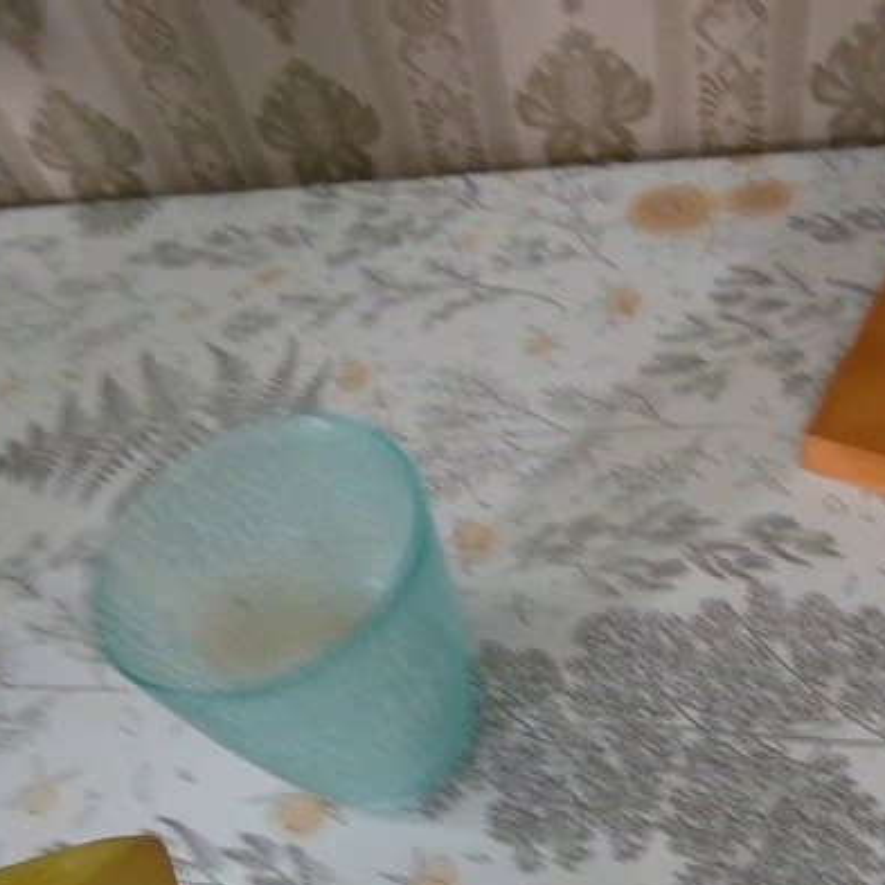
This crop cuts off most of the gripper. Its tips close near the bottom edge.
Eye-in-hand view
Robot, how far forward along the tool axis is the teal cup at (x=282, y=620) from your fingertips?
14.7 centimeters
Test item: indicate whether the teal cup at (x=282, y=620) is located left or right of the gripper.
Left
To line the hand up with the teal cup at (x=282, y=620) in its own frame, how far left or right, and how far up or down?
7.8 centimeters to the left, 5.4 centimeters down
